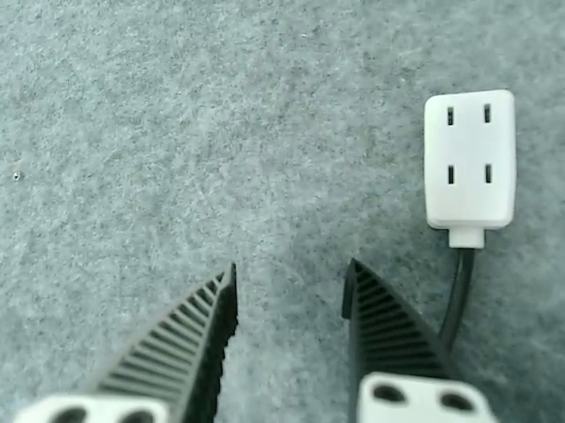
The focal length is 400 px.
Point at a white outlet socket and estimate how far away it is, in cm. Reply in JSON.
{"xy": [468, 159], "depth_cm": 14.1}
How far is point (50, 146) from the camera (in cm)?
22.5
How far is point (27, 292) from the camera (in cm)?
19.8
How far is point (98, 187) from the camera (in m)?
0.207
